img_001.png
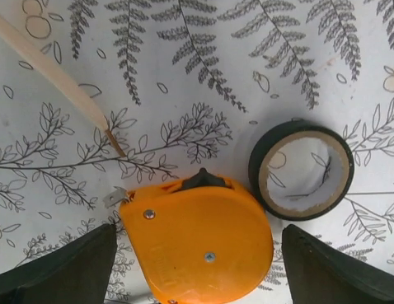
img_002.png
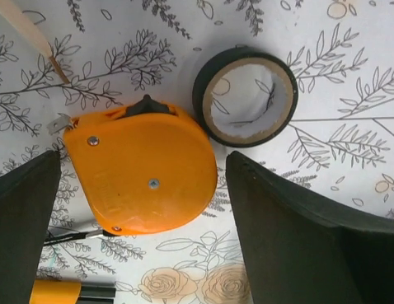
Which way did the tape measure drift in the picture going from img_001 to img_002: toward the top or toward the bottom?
toward the top
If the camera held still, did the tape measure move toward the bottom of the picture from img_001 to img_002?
no
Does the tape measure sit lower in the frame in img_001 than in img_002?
yes
